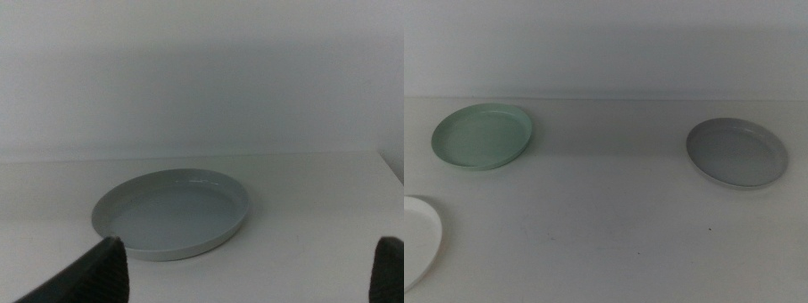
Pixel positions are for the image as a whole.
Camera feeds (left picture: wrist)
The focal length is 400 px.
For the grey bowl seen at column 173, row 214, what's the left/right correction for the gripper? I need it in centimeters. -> 7.5 cm left
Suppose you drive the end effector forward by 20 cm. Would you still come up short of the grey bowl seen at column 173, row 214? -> yes
